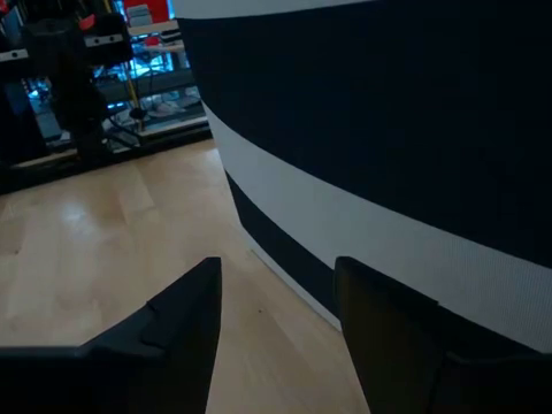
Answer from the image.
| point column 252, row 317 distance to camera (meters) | 0.314 |
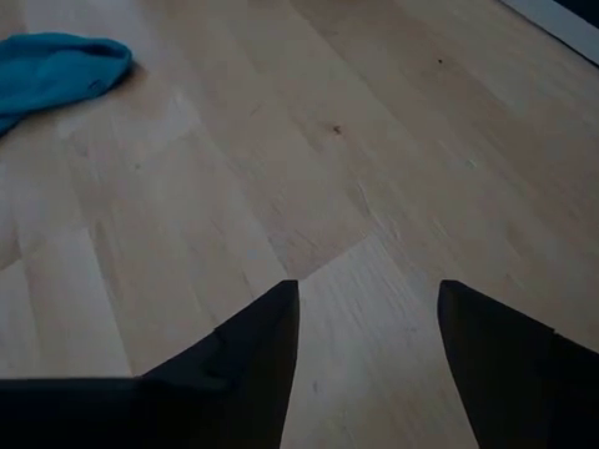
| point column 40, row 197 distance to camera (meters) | 0.271 |
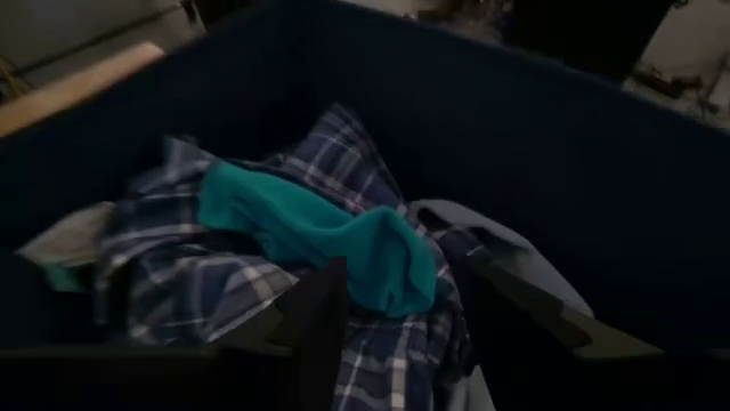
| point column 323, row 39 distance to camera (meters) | 0.296 |
